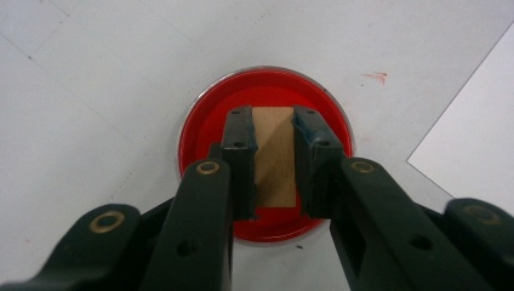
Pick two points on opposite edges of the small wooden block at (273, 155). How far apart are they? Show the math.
Physical size ≈ 3.6 cm
Edge pixels: (272, 107), (276, 208)
Apparent size = √((276 - 272)² + (208 - 107)²) = 101 px
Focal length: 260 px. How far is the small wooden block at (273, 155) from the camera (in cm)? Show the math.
Distance = focal length · physical size / apparent size = 260 · 3.6 / 101 = 9.3 cm
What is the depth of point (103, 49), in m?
0.137
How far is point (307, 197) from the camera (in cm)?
8.2
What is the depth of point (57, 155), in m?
0.132
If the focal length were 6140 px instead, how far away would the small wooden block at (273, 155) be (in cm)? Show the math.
Distance = focal length · physical size / apparent size = 6140 · 3.6 / 101 = 218.9 cm
